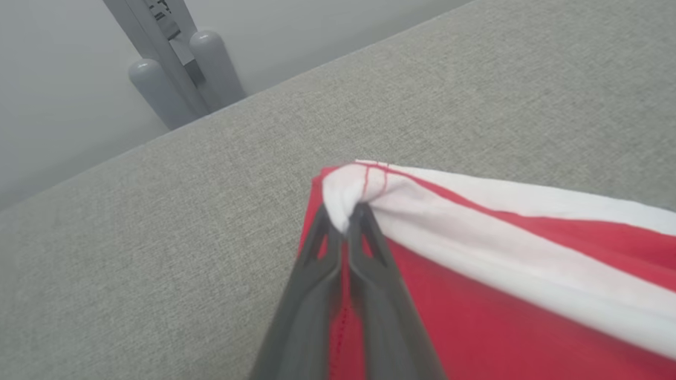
Q: What's the depth to the spot at pixel (85, 289) in centimetres?
A: The depth is 17.5cm.
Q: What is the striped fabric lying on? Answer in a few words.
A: On a grey textured surface
Q: quick check: the spot at pixel (401, 95) or the grey post @ (165, 50) closer to cam?
A: That would be the spot at pixel (401, 95).
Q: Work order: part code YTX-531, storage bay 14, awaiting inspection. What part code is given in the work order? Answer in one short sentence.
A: The part code is YTX-531.
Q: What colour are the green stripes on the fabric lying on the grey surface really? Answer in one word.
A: White
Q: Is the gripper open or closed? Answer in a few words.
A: Closed, pinching the fabric
